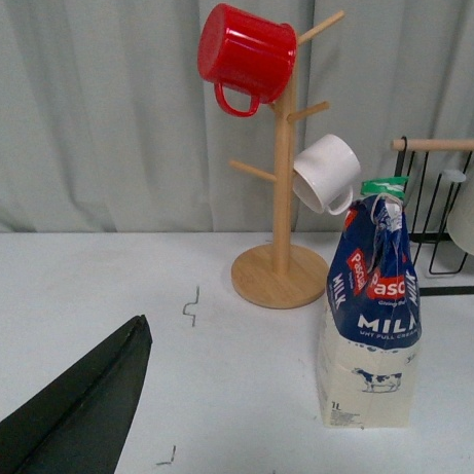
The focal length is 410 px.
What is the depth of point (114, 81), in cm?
46.5
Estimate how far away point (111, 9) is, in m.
0.426
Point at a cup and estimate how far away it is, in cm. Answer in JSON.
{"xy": [327, 168], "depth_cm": 44.7}
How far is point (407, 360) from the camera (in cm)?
29.5
